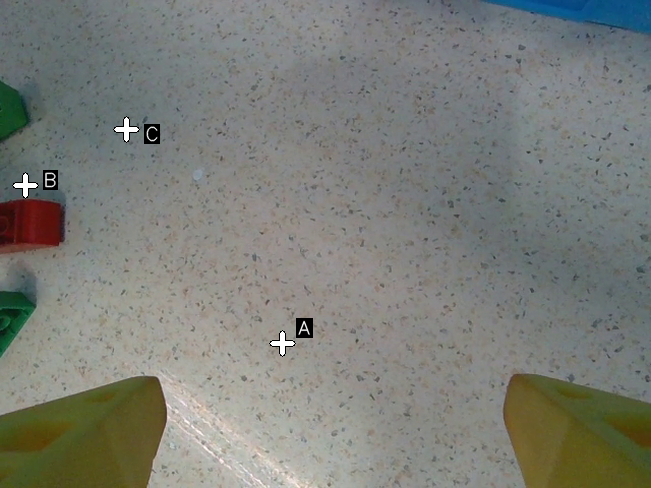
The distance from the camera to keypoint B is 30.1cm.
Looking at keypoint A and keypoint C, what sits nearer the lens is keypoint A.
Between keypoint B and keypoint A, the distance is 23.7cm.
